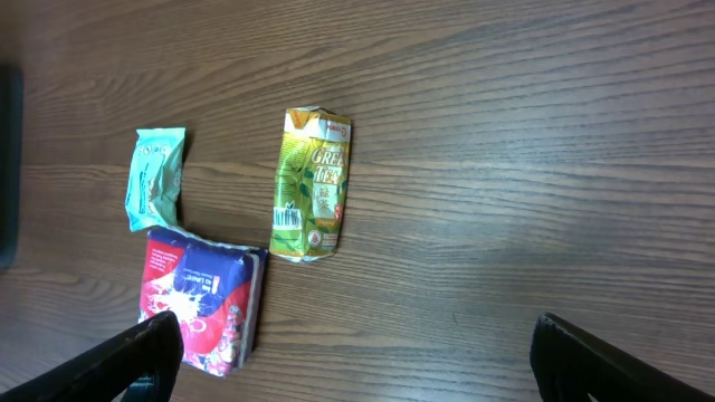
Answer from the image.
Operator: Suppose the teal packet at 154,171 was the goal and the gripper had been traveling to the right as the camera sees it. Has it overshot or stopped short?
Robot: overshot
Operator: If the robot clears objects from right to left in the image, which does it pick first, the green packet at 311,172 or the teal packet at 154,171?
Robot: the green packet
